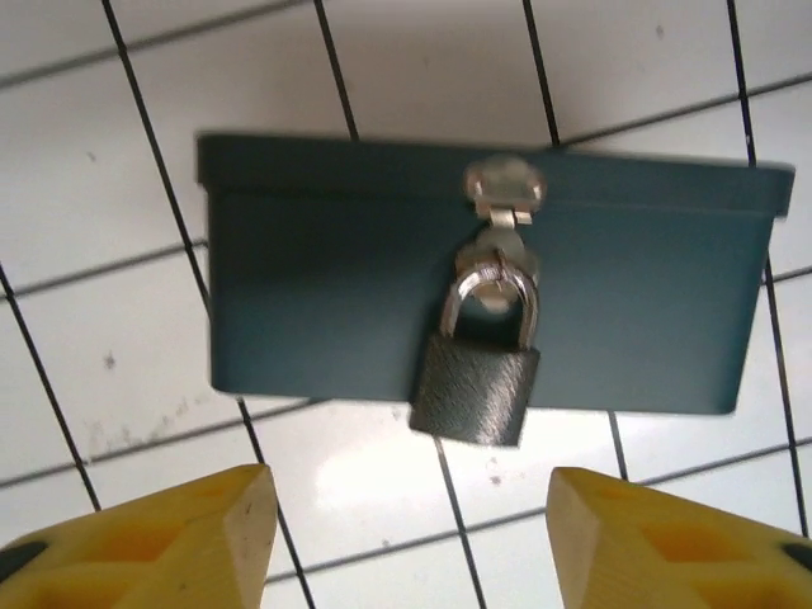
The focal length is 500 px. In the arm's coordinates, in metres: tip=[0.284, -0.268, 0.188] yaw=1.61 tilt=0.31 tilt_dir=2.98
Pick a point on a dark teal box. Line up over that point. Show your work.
Dark teal box: pixel (317, 292)
Spot straight below the gripper: (397, 393)
Offset right in the image: about -0.022 m
Offset up in the image: about 0.030 m
Image right, in the arm's axes = (cos(yaw), sin(yaw)) = (cos(1.61), sin(1.61)) = (-0.039, 0.999)
Image up, in the arm's axes = (-sin(yaw), cos(yaw)) = (-0.999, -0.039)
Move = offset right * image right + offset up * image up = -0.022 * (-0.039, 0.999) + 0.030 * (-0.999, -0.039) = (-0.029, -0.023) m
New position = tip + move = (0.284, -0.268) + (-0.029, -0.023) = (0.255, -0.291) m
Distance to move = sqrt((-0.029)^2 + (-0.023)^2) = 0.037 m
Lined up before the move (within 0.02 m)? 0.037 >= 0.02, so no
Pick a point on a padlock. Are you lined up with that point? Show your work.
Padlock: pixel (473, 387)
Spot straight below the gripper: (397, 393)
Offset right in the image: about 0.021 m
Offset up in the image: about 0.004 m
Image right, in the arm's axes = (cos(yaw), sin(yaw)) = (cos(1.61), sin(1.61)) = (-0.039, 0.999)
Image up, in the arm's axes = (-sin(yaw), cos(yaw)) = (-0.999, -0.039)
Move = offset right * image right + offset up * image up = 0.021 * (-0.039, 0.999) + 0.004 * (-0.999, -0.039) = (-0.005, 0.021) m
New position = tip + move = (0.284, -0.268) + (-0.005, 0.021) = (0.279, -0.247) m
Distance to move = sqrt((-0.005)^2 + 0.021^2) = 0.022 m
Lined up (within 0.02 m)? 0.022 >= 0.02, so no
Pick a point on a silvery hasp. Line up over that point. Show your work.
Silvery hasp: pixel (505, 204)
Spot straight below the gripper: (397, 393)
Offset right in the image: about 0.029 m
Offset up in the image: about 0.054 m
Image right, in the arm's axes = (cos(yaw), sin(yaw)) = (cos(1.61), sin(1.61)) = (-0.039, 0.999)
Image up, in the arm's axes = (-sin(yaw), cos(yaw)) = (-0.999, -0.039)
Move = offset right * image right + offset up * image up = 0.029 * (-0.039, 0.999) + 0.054 * (-0.999, -0.039) = (-0.055, 0.027) m
New position = tip + move = (0.284, -0.268) + (-0.055, 0.027) = (0.229, -0.241) m
Distance to move = sqrt((-0.055)^2 + 0.027^2) = 0.061 m
Lined up before the move (within 0.02 m)? 0.061 >= 0.02, so no
